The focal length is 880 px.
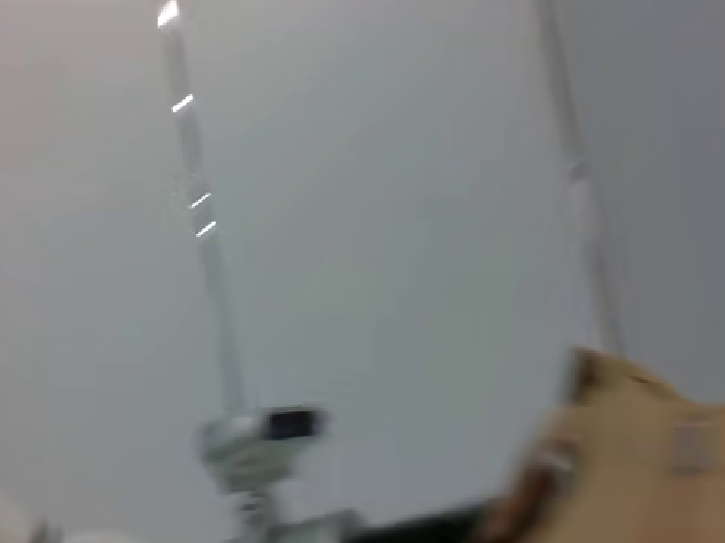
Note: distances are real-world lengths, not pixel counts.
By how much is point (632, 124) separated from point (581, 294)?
0.654ft

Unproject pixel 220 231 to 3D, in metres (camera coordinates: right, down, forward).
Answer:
(-0.138, -0.039, 0.855)

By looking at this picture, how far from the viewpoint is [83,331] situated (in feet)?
2.659

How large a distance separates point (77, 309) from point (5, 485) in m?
0.166

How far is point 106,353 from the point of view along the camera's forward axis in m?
0.814

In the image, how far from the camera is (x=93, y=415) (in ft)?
2.636

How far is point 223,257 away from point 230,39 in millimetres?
217

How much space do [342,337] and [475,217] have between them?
0.193 meters

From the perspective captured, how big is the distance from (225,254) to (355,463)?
0.242 meters

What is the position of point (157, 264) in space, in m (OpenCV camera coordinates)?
(-0.195, -0.006, 0.836)

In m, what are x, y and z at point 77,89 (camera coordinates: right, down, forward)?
(-0.267, -0.171, 0.836)

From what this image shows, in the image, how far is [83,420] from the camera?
31.52 inches

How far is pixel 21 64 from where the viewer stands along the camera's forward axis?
0.825m

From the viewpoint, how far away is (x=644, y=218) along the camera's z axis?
0.847 meters

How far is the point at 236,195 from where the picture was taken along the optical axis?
864 mm

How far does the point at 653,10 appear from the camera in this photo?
0.777 meters

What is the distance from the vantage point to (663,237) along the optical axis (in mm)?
828

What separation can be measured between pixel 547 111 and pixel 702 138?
222mm
